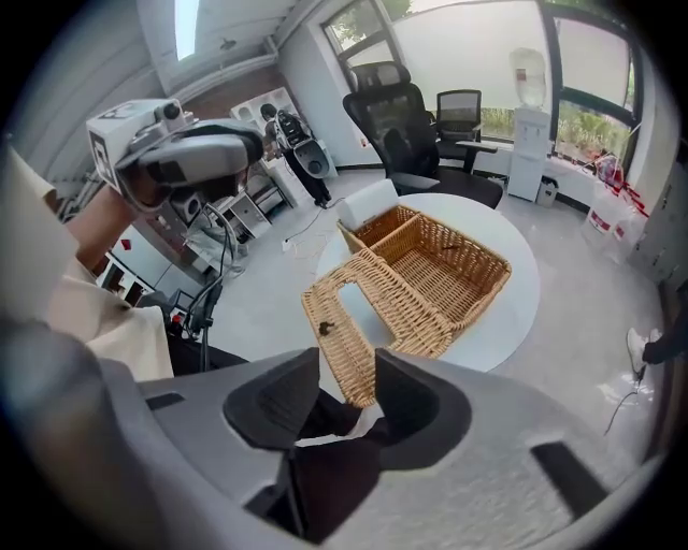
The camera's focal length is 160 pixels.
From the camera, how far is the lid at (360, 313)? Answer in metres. 0.323 metres
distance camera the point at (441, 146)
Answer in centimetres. 127.1 centimetres
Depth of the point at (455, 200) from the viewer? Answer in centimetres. 40.0 centimetres
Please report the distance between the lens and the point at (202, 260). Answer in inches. 98.2 inches
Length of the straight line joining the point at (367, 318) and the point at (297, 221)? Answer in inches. 87.9 inches
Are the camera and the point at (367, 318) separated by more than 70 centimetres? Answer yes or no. no
